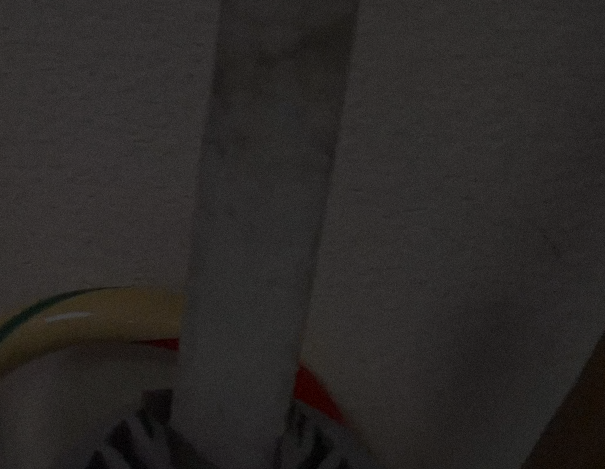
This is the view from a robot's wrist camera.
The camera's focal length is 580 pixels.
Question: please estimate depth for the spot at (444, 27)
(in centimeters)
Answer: About 17.3 centimetres.

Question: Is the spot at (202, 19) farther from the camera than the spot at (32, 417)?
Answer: No.

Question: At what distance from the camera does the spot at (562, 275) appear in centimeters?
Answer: About 20.2 centimetres.

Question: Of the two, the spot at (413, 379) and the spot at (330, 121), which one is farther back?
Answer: The spot at (413, 379).

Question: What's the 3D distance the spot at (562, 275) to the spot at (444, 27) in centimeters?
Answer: About 9.3 centimetres.

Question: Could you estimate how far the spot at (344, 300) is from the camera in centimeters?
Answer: About 21.6 centimetres.

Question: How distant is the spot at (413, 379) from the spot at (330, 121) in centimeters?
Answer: About 16.0 centimetres.

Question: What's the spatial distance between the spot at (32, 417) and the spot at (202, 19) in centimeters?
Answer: About 20.9 centimetres.

